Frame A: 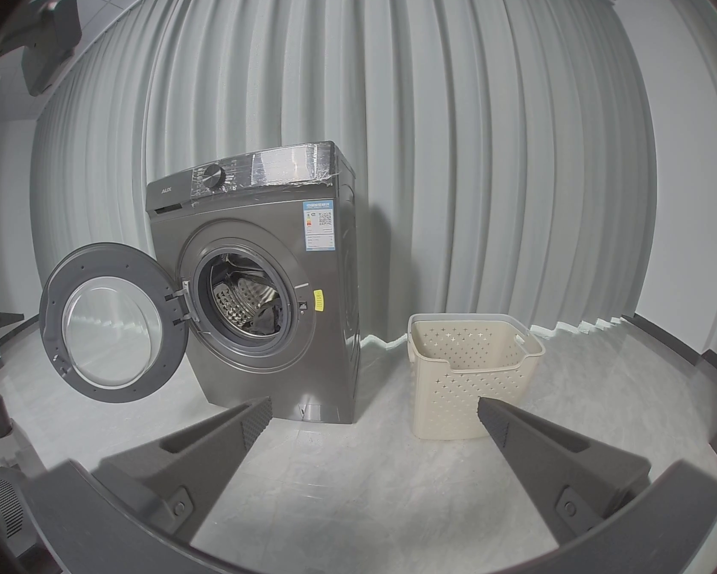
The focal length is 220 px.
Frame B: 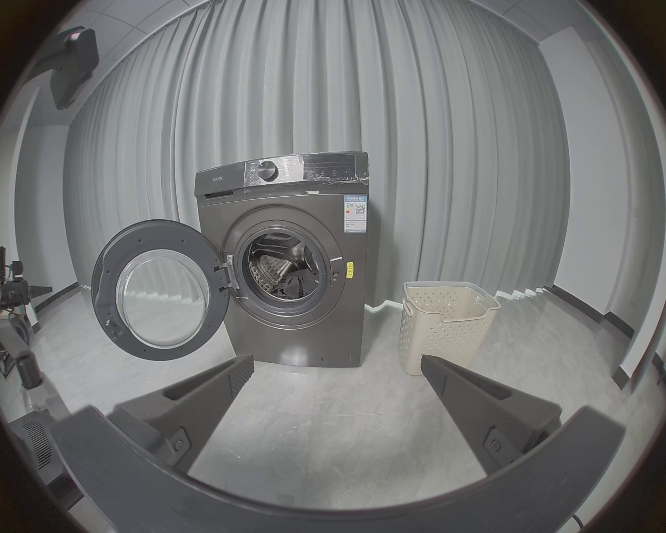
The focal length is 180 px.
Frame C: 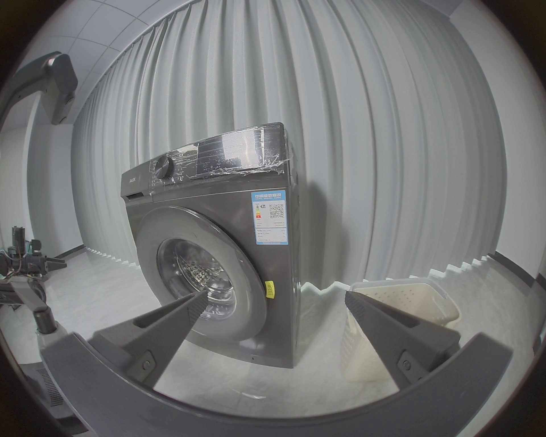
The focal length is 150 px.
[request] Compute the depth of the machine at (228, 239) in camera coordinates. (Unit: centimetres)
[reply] 31.7cm.
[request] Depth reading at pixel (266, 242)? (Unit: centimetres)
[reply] 30.6cm.
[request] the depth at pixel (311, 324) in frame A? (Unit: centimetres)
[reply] 56.6cm.
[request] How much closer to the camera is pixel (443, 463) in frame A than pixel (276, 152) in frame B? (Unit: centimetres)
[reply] 37.5cm.
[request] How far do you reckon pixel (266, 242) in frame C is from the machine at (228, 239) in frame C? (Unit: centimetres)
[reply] 8.4cm.
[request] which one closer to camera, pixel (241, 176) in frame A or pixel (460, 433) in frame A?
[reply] Pixel (241, 176) in frame A.
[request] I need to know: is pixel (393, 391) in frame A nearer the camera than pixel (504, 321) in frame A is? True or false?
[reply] False.
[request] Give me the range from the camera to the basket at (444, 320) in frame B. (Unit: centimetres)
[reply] 56.1cm.
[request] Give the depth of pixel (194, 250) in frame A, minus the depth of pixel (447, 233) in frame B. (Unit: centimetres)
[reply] -53.9cm.
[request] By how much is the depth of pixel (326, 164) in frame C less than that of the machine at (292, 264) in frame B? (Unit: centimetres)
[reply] 16.9cm.
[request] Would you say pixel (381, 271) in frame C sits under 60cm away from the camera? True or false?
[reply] False.
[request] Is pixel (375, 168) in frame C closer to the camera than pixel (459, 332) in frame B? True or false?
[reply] False.
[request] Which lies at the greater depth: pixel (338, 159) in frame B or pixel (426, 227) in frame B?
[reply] Pixel (426, 227) in frame B.
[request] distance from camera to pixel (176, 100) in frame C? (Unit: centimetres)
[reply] 77.4cm.
